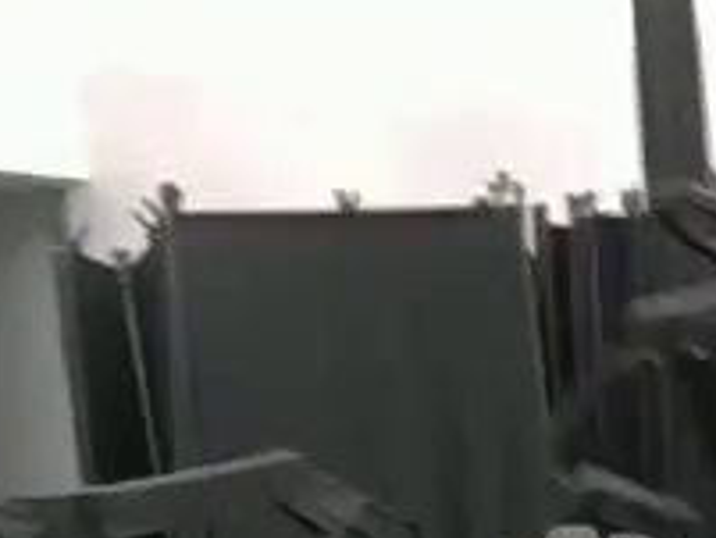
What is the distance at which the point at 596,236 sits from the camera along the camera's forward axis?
2.999 m

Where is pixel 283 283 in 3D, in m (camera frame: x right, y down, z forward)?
(-0.152, 0.036, 2.555)

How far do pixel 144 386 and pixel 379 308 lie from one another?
602mm

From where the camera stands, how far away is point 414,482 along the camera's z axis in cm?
263.1

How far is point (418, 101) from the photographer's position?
3341 millimetres

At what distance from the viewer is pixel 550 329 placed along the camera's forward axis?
294.5cm

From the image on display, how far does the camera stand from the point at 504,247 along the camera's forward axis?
280.7 centimetres

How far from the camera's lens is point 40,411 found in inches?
149.84

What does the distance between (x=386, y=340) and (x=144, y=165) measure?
1.343m

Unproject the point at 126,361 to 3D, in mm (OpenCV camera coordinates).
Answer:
(-546, 230, 2871)

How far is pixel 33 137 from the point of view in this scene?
12.561ft

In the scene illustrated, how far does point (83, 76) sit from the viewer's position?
3.871 meters

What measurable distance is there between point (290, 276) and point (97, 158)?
4.782ft

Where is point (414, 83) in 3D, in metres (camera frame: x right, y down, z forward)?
(0.175, -0.520, 3.350)

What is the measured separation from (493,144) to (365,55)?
17.29 inches

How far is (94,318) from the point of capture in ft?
9.404

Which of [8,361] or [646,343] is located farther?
[8,361]

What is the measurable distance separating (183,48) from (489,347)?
56.12 inches

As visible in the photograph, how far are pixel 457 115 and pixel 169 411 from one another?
1.319m
